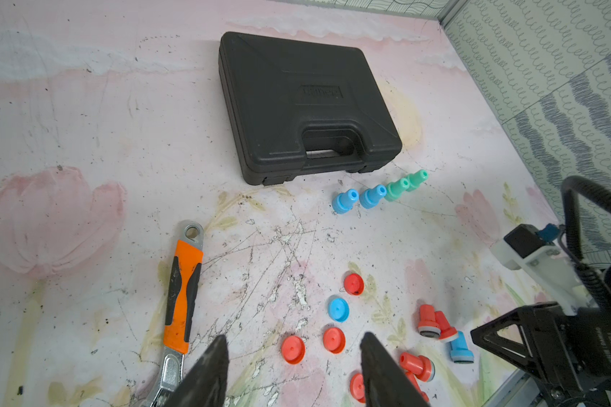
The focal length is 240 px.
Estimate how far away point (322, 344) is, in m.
0.28
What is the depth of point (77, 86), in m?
0.29
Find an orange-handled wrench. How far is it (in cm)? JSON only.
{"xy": [182, 296], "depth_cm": 24.1}
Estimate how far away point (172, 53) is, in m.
0.35
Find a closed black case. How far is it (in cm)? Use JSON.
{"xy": [305, 105], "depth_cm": 31.3}
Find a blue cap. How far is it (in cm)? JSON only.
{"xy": [339, 309], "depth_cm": 30.4}
